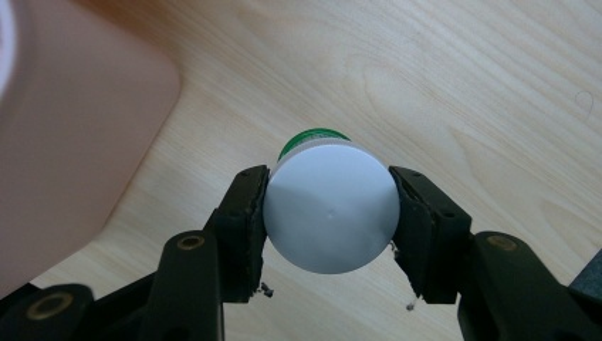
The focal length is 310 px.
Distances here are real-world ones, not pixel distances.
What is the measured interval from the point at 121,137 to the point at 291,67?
10.7 centimetres

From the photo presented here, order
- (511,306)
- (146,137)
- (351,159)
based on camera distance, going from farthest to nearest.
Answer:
(146,137) → (351,159) → (511,306)

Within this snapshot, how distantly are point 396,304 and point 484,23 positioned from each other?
0.20 meters

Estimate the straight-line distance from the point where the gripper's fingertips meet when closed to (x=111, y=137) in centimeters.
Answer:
10.8

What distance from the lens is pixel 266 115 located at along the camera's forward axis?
0.668ft

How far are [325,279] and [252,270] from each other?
16.4 centimetres

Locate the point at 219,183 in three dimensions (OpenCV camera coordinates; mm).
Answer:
(-55, 10, 211)

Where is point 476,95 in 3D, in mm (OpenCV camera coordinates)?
(116, -49, 202)

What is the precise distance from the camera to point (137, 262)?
0.22m

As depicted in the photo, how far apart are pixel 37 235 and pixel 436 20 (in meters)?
0.24

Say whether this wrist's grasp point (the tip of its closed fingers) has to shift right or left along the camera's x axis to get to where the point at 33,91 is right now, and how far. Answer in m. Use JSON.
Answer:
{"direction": "left", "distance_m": 0.084}

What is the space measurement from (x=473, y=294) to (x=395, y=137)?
0.500 feet

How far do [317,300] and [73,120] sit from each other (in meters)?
0.19

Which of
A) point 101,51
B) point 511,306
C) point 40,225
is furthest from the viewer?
point 40,225

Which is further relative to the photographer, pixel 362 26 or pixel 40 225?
pixel 362 26

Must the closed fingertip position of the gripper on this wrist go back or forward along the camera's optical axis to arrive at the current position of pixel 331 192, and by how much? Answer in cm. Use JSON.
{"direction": "back", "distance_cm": 3.8}

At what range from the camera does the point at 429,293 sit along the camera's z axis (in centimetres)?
7.4

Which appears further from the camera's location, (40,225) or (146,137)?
(146,137)

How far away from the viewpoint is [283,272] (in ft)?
0.73

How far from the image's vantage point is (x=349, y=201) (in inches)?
2.94

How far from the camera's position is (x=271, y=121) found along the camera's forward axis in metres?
0.20

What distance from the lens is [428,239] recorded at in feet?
0.23

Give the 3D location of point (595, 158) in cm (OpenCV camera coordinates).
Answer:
(20.1, -0.8, 20.8)

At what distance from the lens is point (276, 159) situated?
0.21 meters

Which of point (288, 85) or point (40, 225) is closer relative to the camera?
point (40, 225)

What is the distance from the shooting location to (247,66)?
0.20 metres

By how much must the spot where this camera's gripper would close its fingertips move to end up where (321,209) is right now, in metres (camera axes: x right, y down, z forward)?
(-0.004, 0.003, -0.038)
